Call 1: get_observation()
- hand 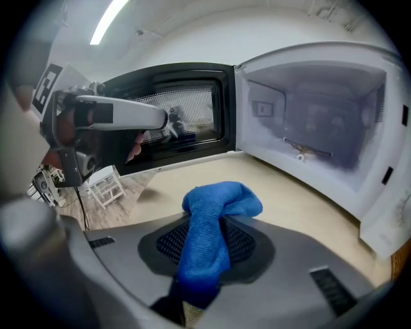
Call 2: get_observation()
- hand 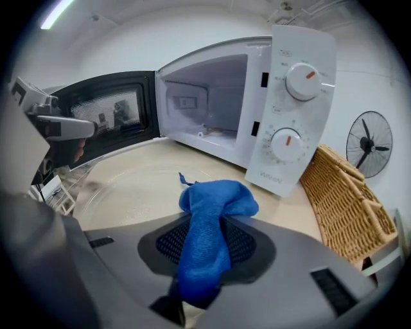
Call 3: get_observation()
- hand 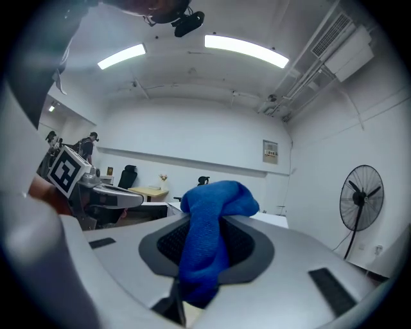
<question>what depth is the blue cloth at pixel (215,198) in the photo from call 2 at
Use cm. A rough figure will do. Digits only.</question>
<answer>10</answer>
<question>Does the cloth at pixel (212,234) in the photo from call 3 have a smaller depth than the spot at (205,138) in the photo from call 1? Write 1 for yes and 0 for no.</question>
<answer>1</answer>
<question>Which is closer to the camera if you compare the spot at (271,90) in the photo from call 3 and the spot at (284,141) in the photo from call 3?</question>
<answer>spot at (271,90) in the photo from call 3</answer>
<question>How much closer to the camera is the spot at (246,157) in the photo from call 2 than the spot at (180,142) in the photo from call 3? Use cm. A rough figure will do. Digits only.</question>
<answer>187</answer>
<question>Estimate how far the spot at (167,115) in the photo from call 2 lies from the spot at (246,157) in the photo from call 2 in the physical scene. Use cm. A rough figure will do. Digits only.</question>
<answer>31</answer>
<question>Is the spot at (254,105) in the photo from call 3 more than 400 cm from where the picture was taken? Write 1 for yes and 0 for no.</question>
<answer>0</answer>
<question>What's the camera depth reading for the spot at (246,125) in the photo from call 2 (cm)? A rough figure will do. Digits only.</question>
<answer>16</answer>
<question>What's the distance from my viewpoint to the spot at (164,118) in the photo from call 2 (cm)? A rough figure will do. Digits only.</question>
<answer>31</answer>
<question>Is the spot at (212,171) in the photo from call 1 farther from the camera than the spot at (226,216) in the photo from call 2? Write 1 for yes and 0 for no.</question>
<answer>1</answer>
